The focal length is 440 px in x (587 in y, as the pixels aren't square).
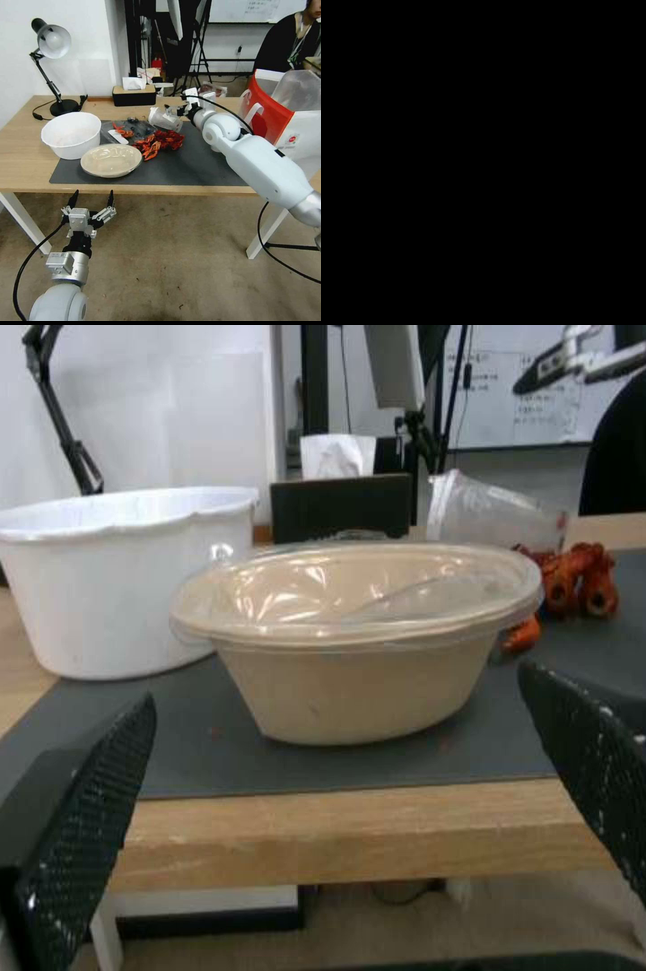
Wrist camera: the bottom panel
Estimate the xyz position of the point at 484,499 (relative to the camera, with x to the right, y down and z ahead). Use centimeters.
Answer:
(17.9, -12.5, 49.7)

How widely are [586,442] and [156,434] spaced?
8.548 feet

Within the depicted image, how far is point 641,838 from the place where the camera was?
0.08 metres

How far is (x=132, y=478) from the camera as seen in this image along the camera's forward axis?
2.515ft

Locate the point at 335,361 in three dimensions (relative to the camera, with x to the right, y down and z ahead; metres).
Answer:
(0.065, -1.196, 2.438)

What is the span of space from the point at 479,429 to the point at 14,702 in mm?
2620

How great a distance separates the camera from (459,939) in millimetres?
1073

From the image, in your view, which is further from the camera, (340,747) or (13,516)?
(13,516)

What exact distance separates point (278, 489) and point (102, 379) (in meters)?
0.35

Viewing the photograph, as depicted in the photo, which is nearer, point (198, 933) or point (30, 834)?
point (30, 834)

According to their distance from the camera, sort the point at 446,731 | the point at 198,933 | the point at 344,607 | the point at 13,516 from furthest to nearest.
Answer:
the point at 198,933, the point at 13,516, the point at 344,607, the point at 446,731

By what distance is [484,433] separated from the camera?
8.194 feet

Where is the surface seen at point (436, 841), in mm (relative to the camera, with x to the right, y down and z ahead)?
(49, 64, 194)

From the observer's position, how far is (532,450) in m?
2.57

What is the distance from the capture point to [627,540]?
0.65 meters

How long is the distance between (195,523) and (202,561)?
0.02 m

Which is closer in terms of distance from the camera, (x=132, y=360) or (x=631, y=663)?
(x=631, y=663)

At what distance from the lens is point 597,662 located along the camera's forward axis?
0.32 metres

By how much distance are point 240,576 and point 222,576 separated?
0.01 m

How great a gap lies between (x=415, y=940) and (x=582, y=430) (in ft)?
7.92

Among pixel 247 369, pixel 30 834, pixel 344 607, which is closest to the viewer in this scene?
pixel 30 834

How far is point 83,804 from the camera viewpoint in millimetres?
78

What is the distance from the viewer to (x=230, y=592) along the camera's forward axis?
272 mm
